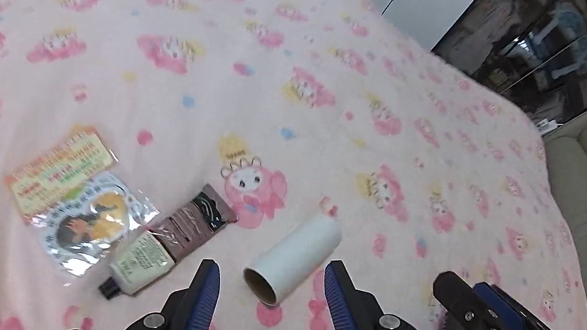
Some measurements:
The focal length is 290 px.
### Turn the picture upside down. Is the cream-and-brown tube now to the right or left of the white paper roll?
right

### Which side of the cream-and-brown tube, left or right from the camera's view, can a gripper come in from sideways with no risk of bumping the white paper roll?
left

